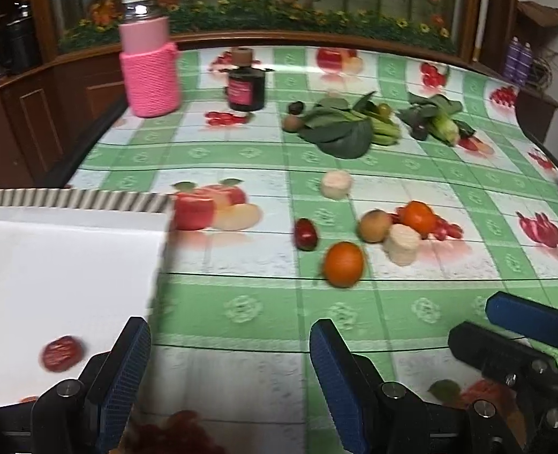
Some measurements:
What's the z-distance of the point at (160, 41) from the camera? (Unit: millimetres) A rough figure will do.
=> 377
Give me the depth of the point at (504, 339). (Unit: millimetres) A rough figure will do.
=> 108
Give the depth of the point at (485, 160) relative to the camera. (Unit: millimetres) A rough figure will do.
=> 425
If you stretched a string from the point at (295, 49) straight to the point at (160, 41), how long would it be? (Unit: millimetres) A rough figure will do.
=> 262
What's the distance to the point at (249, 350) from the camera position? (Unit: millimetres) A rough figure will do.
=> 193
Estimate depth: the point at (295, 49). (Unit: millimetres) A rough figure will do.
=> 544
distance camera the point at (321, 106)
(Unit: millimetres) A rough figure will do.
=> 410
